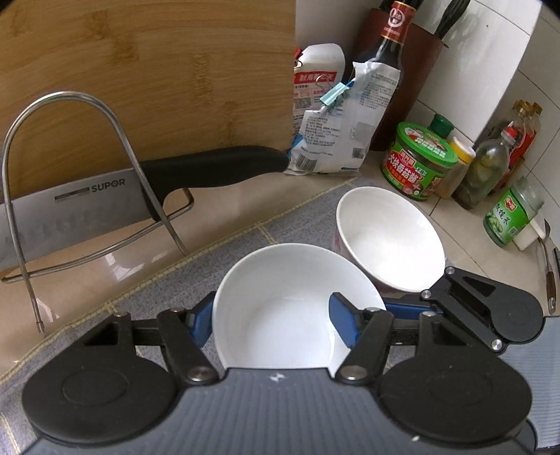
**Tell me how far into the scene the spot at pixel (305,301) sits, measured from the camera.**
6.9 in

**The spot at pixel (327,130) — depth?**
10.7 in

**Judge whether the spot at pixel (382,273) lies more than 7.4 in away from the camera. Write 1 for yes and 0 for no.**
1

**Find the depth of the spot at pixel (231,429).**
1.7 in

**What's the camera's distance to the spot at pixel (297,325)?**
6.5 in

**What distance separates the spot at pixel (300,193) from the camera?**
11.3 in

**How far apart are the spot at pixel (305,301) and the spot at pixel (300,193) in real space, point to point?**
5.7 in

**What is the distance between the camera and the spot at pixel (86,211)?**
4.9 in

